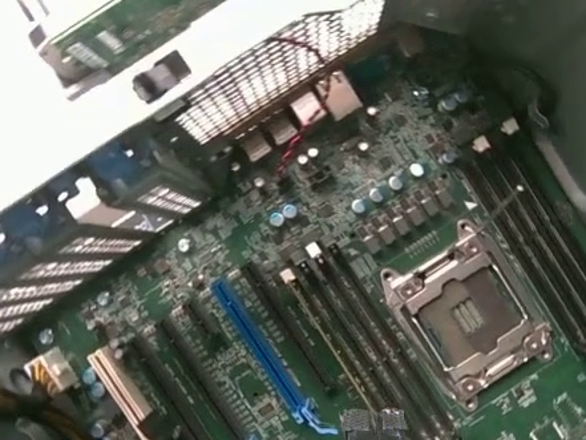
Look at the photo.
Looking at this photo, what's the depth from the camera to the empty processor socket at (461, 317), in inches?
12 in
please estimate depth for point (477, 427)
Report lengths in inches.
12 in
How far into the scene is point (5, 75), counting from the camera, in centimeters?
35 cm
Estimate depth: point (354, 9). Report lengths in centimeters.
24 cm
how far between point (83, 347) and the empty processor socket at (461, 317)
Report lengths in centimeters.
23 cm
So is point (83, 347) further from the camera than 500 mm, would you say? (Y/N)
N
